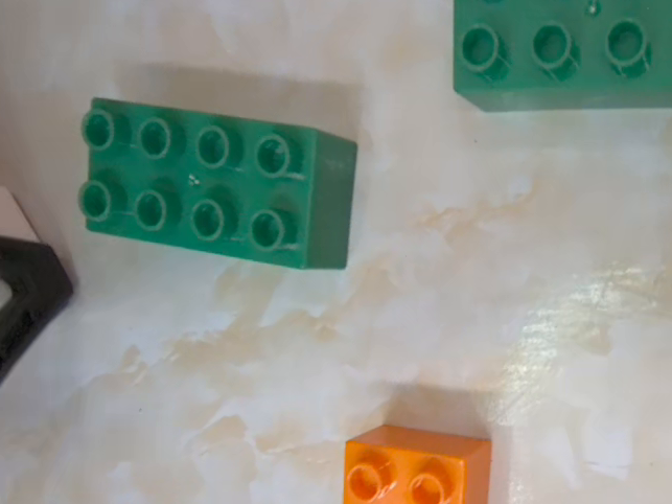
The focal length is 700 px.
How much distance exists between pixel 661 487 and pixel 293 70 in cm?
14.2

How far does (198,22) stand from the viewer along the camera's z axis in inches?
8.96

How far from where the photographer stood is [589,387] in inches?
6.56

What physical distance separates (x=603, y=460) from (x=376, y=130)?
0.101 metres

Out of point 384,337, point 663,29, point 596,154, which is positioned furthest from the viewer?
point 384,337

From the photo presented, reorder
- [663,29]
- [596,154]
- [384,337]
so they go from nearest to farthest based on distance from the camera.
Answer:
[663,29] → [596,154] → [384,337]

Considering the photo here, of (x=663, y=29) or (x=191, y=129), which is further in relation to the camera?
(x=191, y=129)

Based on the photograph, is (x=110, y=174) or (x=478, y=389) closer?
(x=478, y=389)

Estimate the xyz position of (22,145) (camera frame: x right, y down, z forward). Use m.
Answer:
(-0.085, -0.026, 0.256)

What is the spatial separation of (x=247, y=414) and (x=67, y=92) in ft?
0.333

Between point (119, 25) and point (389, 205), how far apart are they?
0.094 m

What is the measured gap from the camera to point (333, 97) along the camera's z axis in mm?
206

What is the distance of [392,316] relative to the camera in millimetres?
195

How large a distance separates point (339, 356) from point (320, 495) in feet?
0.123

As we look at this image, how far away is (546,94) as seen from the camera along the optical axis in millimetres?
161

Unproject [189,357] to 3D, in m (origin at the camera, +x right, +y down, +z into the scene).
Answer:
(-0.039, 0.030, 0.226)

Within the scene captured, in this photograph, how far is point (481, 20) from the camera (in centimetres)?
16.6

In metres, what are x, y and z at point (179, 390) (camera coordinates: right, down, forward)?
(-0.042, 0.039, 0.228)

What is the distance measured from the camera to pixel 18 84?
25.7 centimetres

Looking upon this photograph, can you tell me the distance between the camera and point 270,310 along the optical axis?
0.214 m

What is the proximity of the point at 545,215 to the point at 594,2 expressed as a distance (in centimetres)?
4.8

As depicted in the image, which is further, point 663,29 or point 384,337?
point 384,337

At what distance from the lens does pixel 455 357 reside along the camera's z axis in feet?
0.609
